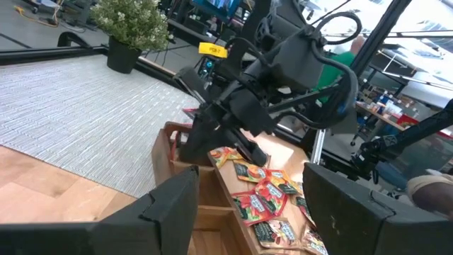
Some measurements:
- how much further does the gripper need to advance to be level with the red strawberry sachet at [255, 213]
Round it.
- Something like 20 centimeters.
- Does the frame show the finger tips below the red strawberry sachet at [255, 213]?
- No.
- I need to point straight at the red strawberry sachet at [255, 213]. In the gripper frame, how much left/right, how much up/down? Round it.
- Go 3 centimeters right and 19 centimeters down.
